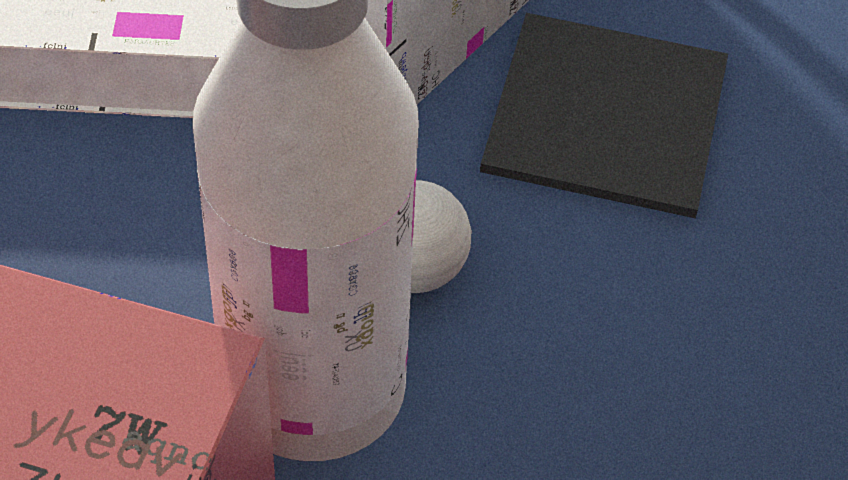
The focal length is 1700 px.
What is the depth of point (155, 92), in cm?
57.1
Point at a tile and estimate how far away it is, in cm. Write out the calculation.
Position in the image: (607, 115)
Opposite edges: (502, 91), (711, 136)
Apparent span = √((711 - 502)² + (136 - 91)²) = 214 px
Physical span ≈ 7.3 cm
Depth = focal length × physical span / apparent span = 1700 × 7.3 / 214 = 58.0 cm
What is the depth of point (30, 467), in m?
0.408
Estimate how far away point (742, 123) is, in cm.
58.4
